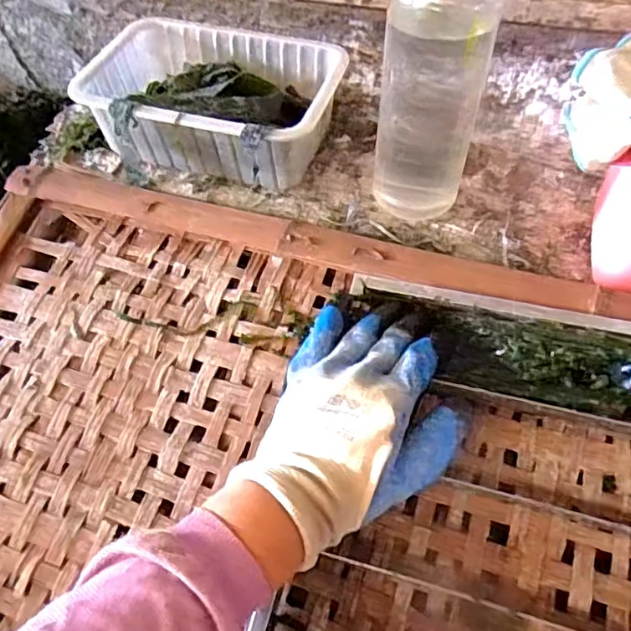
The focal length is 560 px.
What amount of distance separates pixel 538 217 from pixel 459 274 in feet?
0.606

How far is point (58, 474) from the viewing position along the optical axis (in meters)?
0.422

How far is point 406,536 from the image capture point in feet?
1.213

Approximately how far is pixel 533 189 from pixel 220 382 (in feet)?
1.290

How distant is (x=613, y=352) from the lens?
34.8 centimetres

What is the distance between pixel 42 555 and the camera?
1.302 ft

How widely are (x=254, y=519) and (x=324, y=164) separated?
422mm

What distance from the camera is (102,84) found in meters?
0.596

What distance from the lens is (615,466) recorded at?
1.204 ft

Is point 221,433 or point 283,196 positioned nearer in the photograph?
point 221,433

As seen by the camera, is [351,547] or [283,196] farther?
[283,196]

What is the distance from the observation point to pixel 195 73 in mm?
614

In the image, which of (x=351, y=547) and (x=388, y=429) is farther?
(x=351, y=547)

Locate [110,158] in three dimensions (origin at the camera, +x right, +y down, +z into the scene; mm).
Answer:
(-229, -175, 622)

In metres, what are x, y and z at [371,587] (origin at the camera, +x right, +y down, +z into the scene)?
(0.036, 0.176, 0.361)

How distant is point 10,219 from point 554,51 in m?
0.548

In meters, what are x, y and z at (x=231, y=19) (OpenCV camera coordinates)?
(-0.093, -0.328, 0.620)

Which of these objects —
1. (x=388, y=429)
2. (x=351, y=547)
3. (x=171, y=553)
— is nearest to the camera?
(x=171, y=553)

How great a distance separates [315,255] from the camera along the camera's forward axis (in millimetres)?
468

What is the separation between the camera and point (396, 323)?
400 mm

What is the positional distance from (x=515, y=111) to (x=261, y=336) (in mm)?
376

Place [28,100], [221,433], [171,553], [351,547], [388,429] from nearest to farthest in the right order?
[171,553] < [388,429] < [351,547] < [221,433] < [28,100]
